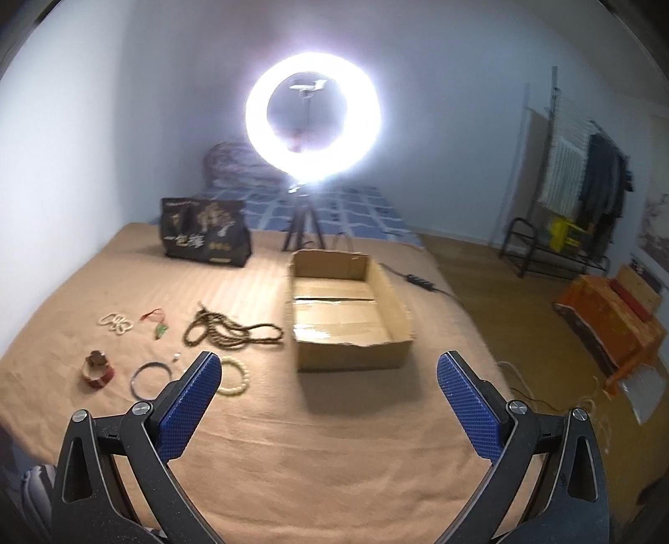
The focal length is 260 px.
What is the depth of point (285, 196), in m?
1.158
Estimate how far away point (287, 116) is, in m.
0.441
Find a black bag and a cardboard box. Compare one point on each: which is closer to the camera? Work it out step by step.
Black bag: at (208, 231), depth ~ 53.1 cm
Cardboard box: at (351, 322), depth ~ 43.8 cm
Comparison: 43.8 < 53.1
Closer: cardboard box
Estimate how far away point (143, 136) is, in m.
0.614
